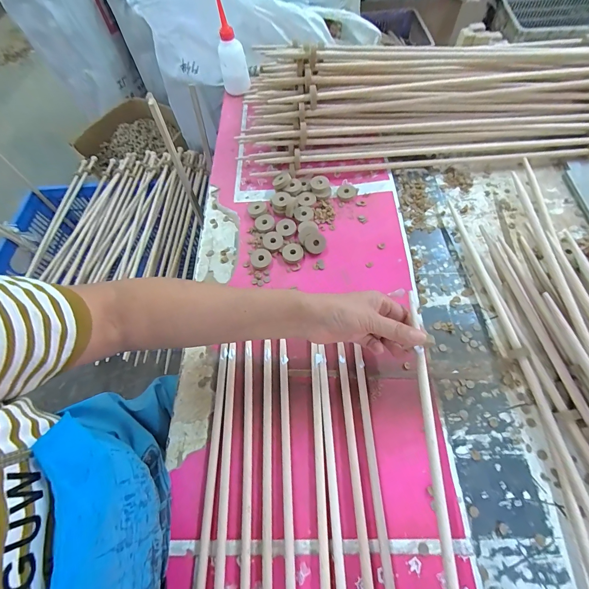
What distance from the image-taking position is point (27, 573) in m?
0.166

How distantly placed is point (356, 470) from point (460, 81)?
2.159 feet

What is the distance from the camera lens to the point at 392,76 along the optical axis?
21.00 inches

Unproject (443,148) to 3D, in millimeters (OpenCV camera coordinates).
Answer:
(277, -272, 559)

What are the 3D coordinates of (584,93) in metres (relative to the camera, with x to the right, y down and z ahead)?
(0.514, -0.356, 0.534)

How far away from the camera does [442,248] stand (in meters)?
0.501

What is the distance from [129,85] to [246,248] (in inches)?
57.42

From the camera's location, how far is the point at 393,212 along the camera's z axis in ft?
1.724

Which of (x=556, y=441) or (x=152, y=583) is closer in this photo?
(x=152, y=583)

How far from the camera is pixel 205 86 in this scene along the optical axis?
744mm

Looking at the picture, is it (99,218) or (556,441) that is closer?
(556,441)

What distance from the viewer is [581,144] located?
0.539m

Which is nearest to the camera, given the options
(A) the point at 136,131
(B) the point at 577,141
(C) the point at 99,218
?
(B) the point at 577,141

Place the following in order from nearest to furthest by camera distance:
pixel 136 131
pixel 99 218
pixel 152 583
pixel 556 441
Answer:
1. pixel 152 583
2. pixel 556 441
3. pixel 99 218
4. pixel 136 131

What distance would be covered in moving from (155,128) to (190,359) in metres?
1.284

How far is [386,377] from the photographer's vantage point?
0.412 m

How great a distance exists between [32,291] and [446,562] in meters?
0.425

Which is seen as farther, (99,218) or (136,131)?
(136,131)

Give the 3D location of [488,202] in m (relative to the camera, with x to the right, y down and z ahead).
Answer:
(0.345, -0.164, 0.537)

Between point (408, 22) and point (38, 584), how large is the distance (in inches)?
83.54

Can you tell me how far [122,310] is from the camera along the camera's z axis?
30.2 cm

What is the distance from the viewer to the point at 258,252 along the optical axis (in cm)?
50.4

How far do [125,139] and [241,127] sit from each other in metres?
0.867
